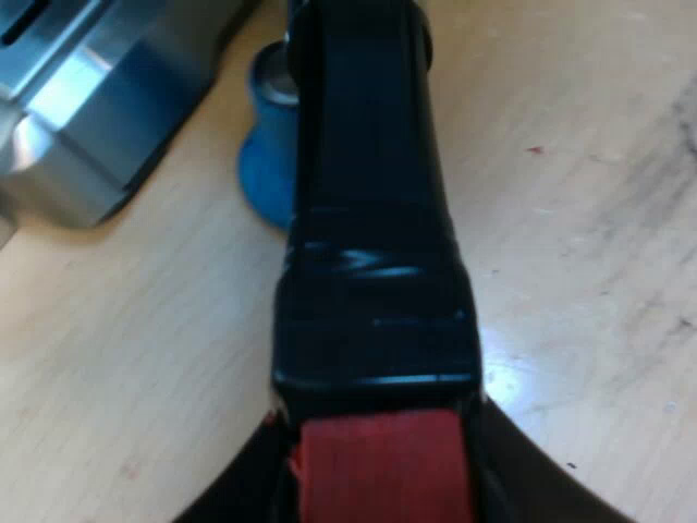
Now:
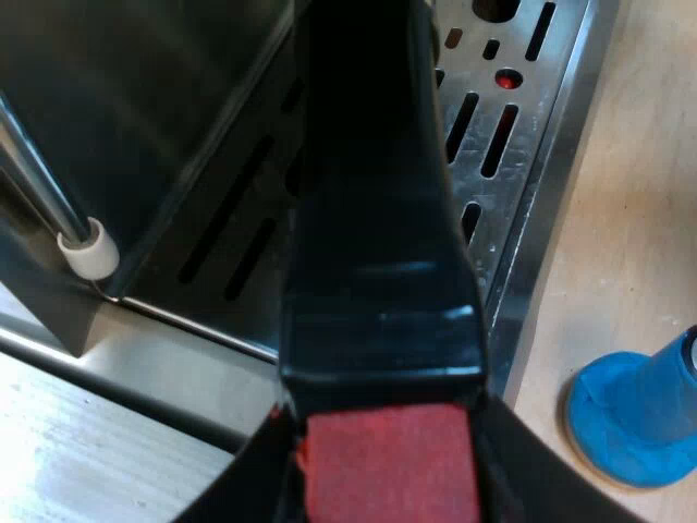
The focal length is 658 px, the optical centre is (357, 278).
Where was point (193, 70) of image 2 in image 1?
out of view
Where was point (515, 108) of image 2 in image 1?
out of view
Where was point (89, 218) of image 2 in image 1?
out of view
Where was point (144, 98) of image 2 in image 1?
out of view
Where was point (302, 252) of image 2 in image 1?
moved
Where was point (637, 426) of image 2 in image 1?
[273, 160]
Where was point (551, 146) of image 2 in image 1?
out of view
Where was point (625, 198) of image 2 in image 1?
out of view
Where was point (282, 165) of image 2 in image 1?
out of view
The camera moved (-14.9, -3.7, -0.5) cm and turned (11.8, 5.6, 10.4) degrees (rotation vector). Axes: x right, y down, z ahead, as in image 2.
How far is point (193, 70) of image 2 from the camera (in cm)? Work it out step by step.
In image 1: out of view, so can't triangulate
Depth by eye ≈ 21.6 cm
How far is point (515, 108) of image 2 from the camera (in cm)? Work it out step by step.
In image 1: out of view, so can't triangulate
Depth by eye ≈ 25.6 cm
